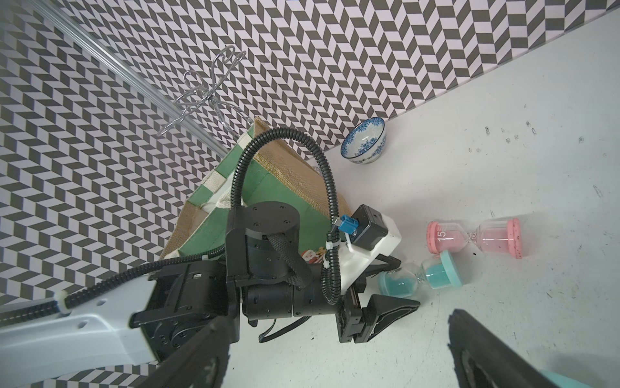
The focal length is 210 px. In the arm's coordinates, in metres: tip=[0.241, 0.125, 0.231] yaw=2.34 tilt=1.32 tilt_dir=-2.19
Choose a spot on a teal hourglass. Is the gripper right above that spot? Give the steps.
Teal hourglass: at (433, 268)
Where the gripper would land: below the image
Error right in the image ≈ 0.025 m
Error up in the image ≈ 0.109 m
Image right, in the arm's axes = (cos(yaw), sin(yaw)) = (cos(2.34), sin(2.34)) = (-0.696, 0.718)
Image up, in the arm's axes = (-sin(yaw), cos(yaw)) = (-0.718, -0.696)
Move = error right · image right + error up · image up = 0.025 · (-0.696, 0.718) + 0.109 · (-0.718, -0.696) = (-0.096, -0.058) m
Goal = tip + move = (0.241, 0.125) + (-0.096, -0.058) = (0.145, 0.067) m
Distance to move = √((-0.096)² + (-0.058)²) = 0.112 m
Lined up (within 0.02 m)? 0.112 ≥ 0.02, so no
